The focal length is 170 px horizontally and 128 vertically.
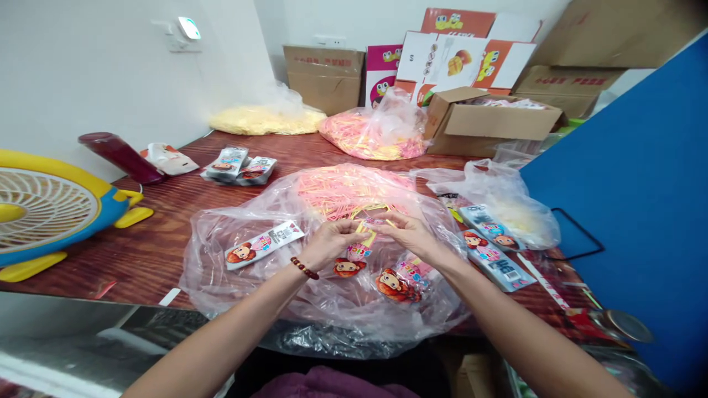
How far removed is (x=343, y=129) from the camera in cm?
76.7

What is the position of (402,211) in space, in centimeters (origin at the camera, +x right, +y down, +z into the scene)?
(15.4, 4.9, 49.8)

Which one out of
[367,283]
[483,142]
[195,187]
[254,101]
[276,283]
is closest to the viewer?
[276,283]

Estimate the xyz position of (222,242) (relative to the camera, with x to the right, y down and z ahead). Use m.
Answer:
(-0.289, 0.135, 0.396)

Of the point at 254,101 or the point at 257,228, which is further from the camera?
the point at 254,101

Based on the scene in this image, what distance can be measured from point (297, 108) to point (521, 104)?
91.6 cm

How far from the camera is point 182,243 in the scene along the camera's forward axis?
0.404m

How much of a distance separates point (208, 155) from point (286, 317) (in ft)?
2.444

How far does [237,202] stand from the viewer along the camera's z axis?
49.8 centimetres

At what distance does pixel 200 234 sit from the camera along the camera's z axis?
0.379 meters

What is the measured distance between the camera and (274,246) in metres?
0.380

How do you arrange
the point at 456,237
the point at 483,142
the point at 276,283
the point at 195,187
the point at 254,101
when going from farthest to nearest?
the point at 254,101, the point at 483,142, the point at 195,187, the point at 456,237, the point at 276,283

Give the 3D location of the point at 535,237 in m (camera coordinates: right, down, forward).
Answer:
(0.455, 0.126, 0.417)

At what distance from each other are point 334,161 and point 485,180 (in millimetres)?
516

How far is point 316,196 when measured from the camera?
495mm

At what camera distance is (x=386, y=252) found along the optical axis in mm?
397

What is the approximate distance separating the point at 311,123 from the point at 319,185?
61.5 cm

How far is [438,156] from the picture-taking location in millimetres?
791

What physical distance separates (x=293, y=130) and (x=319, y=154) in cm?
28.8

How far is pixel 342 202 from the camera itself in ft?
1.597

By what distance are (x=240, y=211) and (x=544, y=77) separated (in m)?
1.409

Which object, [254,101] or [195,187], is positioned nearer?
[195,187]

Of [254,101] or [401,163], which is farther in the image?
[254,101]
